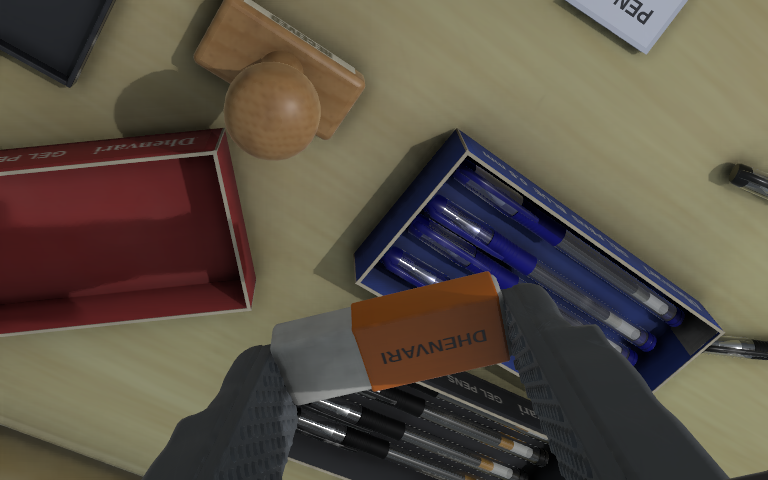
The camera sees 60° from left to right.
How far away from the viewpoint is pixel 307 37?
26.4 centimetres

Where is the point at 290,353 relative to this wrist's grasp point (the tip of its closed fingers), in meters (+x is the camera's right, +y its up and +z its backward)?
(-0.028, 0.002, 0.009)

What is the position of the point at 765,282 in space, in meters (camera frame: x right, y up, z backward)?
(0.199, -0.022, -0.349)

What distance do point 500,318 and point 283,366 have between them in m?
0.058

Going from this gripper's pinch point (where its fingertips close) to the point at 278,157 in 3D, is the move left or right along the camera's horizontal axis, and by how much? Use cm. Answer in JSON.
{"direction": "left", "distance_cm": 3.8}

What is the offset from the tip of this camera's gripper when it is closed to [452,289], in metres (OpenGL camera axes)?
(0.014, 0.019, 0.008)

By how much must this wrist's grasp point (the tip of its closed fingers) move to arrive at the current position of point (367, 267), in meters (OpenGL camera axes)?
(-0.011, 0.019, -0.114)

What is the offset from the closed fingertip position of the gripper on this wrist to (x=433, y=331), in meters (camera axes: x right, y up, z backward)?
(0.009, 0.008, 0.010)

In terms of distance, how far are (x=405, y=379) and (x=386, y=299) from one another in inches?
0.88

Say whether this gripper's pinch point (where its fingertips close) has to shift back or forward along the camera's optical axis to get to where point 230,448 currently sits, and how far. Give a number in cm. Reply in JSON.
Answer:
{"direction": "back", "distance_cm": 5.2}

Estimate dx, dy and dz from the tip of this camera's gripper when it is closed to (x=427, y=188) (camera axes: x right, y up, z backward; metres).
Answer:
(0.015, 0.054, -0.103)

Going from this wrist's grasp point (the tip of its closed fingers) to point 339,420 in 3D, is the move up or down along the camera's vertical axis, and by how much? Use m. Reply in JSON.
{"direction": "down", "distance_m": 0.064}

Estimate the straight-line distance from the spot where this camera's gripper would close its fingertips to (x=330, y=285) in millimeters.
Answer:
151

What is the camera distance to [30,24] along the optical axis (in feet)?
0.843

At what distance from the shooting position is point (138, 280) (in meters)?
0.319

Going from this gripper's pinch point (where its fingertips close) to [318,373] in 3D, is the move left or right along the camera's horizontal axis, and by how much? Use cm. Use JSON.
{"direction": "left", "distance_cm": 2.1}

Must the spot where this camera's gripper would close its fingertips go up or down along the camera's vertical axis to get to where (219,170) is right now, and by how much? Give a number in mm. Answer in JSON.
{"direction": "up", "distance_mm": 59}

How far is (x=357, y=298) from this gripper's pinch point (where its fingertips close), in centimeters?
15.3

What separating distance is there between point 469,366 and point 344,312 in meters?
0.037

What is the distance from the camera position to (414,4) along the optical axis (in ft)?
0.874
